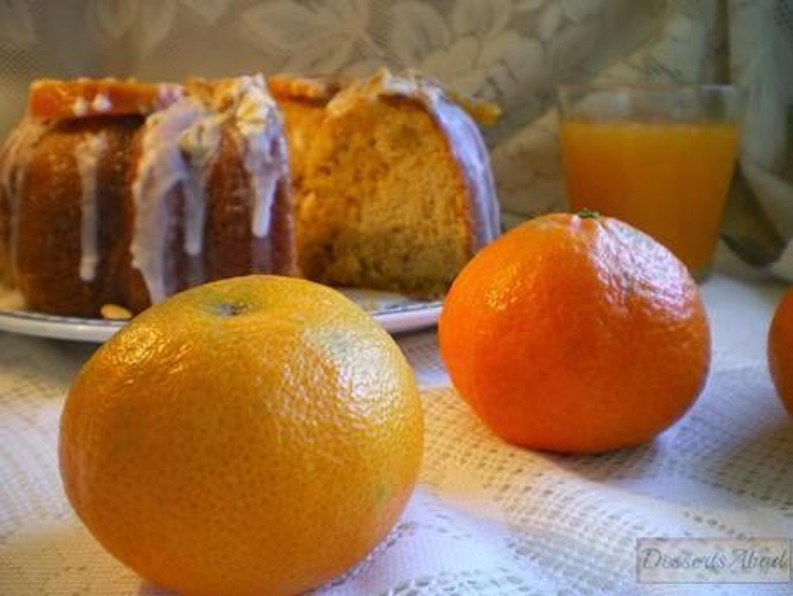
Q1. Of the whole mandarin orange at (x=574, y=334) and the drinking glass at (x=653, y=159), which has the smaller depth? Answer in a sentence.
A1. In the depth comparison of the whole mandarin orange at (x=574, y=334) and the drinking glass at (x=653, y=159), the closer one is the whole mandarin orange.

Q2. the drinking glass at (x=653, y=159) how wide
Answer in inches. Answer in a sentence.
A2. From the image, the width of the drinking glass at (x=653, y=159) is estimated at 3.2 inches.

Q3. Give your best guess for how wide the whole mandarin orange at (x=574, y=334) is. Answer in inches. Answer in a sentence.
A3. A gripper closing on the whole mandarin orange at (x=574, y=334) needs an opening of about 2.9 inches.

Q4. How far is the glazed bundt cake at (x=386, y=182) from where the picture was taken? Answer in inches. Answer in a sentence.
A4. The depth at the glazed bundt cake at (x=386, y=182) is 20.3 inches.

